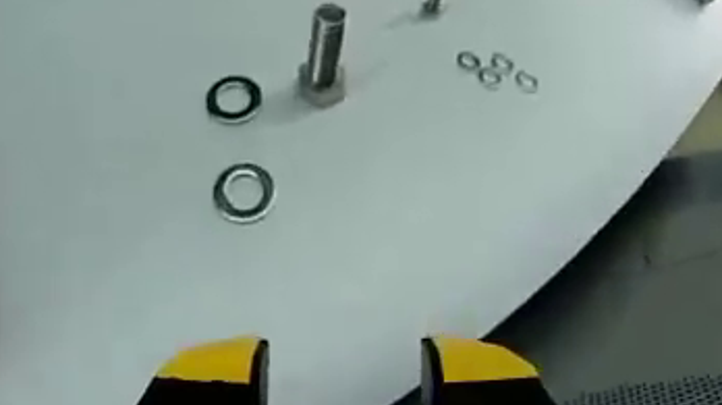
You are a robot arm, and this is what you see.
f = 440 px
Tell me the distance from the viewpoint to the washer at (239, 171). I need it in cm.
I'd estimate 24.9 centimetres.

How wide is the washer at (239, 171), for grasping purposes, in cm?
I'd estimate 3.5 centimetres.

